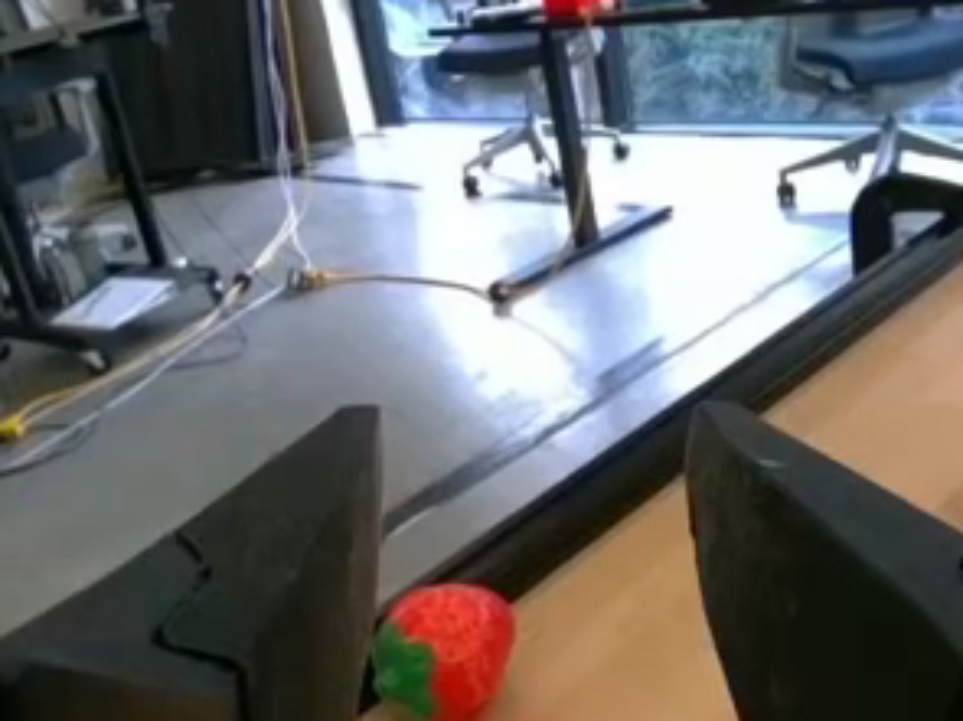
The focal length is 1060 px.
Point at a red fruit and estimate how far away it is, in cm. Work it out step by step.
Pixel: (448, 634)
Opposite edges: (411, 714), (474, 589)
Span in pixels = sqrt((474 - 411)^2 + (714 - 589)^2) = 140 px
Physical span ≈ 4.3 cm
Depth = focal length * physical span / span in pixels = 1060 * 4.3 / 140 = 32.6 cm
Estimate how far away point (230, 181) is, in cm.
502.8
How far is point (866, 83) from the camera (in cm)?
289.6
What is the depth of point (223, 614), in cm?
6.4
